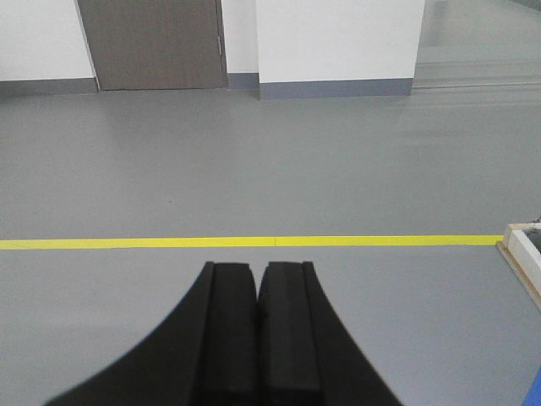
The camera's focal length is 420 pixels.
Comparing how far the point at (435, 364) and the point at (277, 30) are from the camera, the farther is the point at (277, 30).
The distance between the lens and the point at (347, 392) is 8cm.
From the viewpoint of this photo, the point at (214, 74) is 284cm away.
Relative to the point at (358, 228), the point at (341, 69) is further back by 103cm.
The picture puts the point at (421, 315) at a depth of 118cm.
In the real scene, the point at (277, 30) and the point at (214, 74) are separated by 59cm, point to point.
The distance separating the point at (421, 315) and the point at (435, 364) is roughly 15cm.
